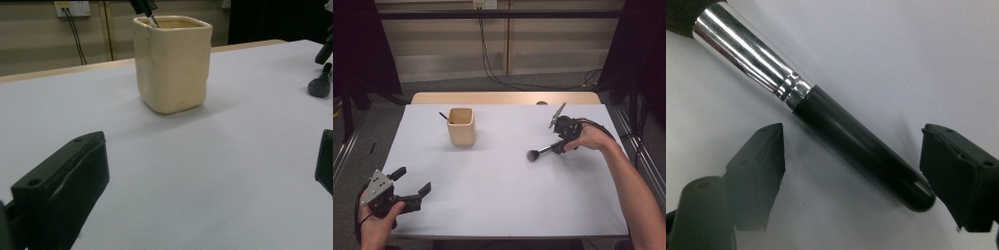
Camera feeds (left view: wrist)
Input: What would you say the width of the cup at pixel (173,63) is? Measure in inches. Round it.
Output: Approximately 4 inches.
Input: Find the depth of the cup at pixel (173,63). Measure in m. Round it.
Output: Its depth is about 0.26 metres.
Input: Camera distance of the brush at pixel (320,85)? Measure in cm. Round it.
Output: The depth is 36 centimetres.
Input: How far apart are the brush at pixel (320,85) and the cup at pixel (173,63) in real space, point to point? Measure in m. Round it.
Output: 0.25 metres
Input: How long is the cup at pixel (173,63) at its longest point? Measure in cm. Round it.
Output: I'd say 14 centimetres.
